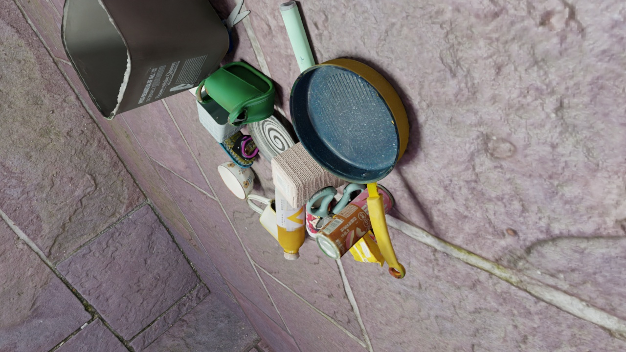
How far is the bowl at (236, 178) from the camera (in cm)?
121.9
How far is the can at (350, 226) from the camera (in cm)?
77.0
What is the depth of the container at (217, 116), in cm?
100.0
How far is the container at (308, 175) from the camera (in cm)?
81.7
